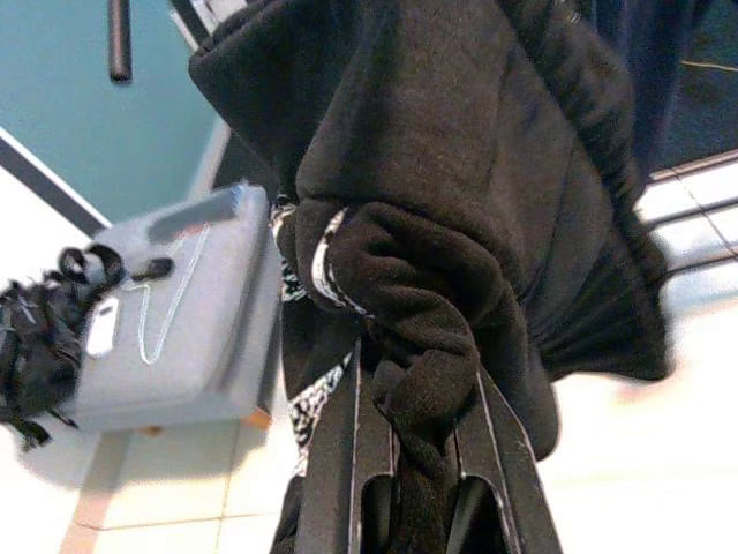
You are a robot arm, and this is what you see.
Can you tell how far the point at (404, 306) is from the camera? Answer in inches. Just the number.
2.9

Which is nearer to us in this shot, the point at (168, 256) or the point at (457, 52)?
point at (457, 52)

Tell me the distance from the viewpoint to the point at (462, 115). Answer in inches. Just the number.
3.4

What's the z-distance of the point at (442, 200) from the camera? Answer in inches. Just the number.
3.2

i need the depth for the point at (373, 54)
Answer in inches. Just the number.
3.3

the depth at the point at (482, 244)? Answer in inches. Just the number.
3.2

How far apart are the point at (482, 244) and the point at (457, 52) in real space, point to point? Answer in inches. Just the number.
1.4

